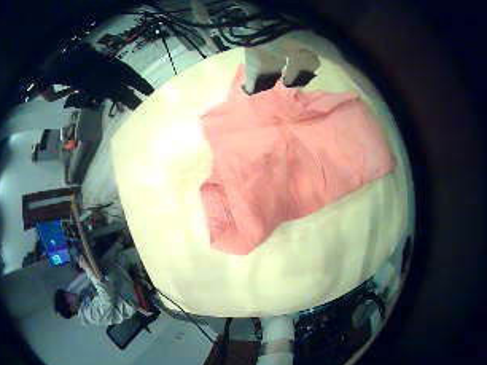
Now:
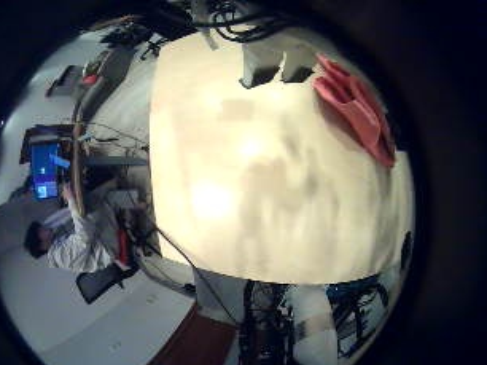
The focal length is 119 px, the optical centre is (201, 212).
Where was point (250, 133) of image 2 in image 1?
[185, 237]
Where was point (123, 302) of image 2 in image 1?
[153, 343]
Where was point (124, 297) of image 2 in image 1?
[153, 338]
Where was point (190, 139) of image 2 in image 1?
[155, 241]
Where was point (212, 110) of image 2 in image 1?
[160, 222]
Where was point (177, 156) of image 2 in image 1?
[153, 251]
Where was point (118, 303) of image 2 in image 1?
[149, 345]
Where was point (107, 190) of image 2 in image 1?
[116, 252]
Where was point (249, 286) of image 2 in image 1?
[227, 320]
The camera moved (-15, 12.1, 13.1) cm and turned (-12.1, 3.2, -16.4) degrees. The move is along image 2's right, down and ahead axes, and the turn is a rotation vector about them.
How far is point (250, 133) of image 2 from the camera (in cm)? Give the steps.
Match in image 1: (185, 237)
Lens distortion: too large to triangulate
Estimated depth ~ 17.3 cm
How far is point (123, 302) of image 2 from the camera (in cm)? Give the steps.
Match in image 1: (153, 343)
Lens distortion: too large to triangulate
Estimated depth ~ 119.7 cm
